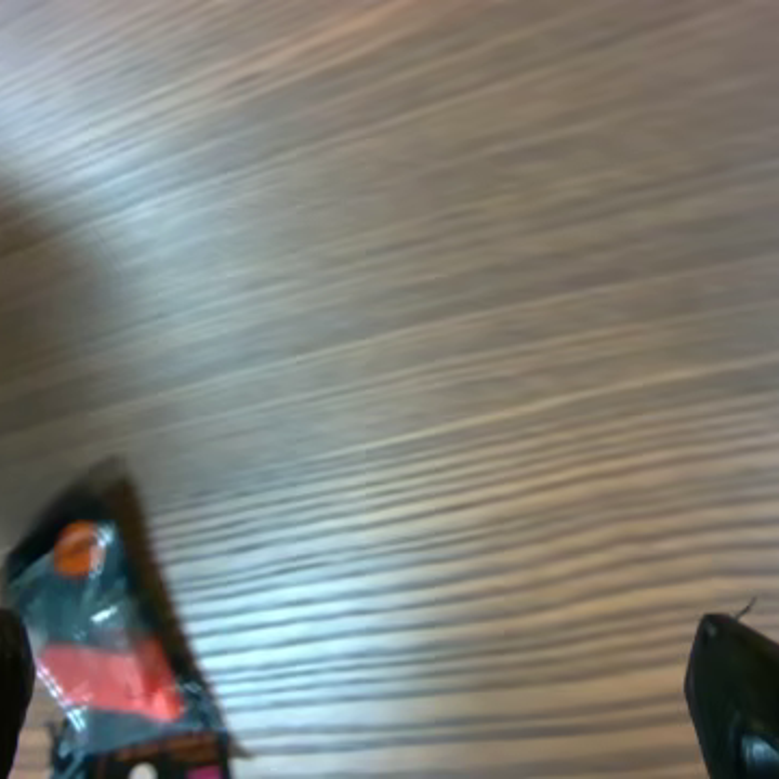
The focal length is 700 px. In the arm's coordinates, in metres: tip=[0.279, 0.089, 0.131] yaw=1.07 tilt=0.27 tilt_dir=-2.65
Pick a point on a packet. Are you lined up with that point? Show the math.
Packet: pixel (141, 728)
Spot straight below the gripper: (461, 373)
Gap right in the image ≈ -0.127 m
Gap up in the image ≈ -0.160 m
Image right, in the arm's axes = (cos(yaw), sin(yaw)) = (cos(1.07), sin(1.07)) = (0.480, 0.877)
Image up, in the arm's axes = (-sin(yaw), cos(yaw)) = (-0.877, 0.480)
Move = gap right × image right + gap up × image up = -0.127 × (0.480, 0.877) + (-0.160) × (-0.877, 0.480) = (0.079, -0.188) m
Target = tip + move = (0.279, 0.089) + (0.079, -0.188) = (0.358, -0.099) m
Distance to move = √(0.079² + (-0.188)²) = 0.204 m
Lined up (within 0.02 m)? 0.204 ≥ 0.02, so no
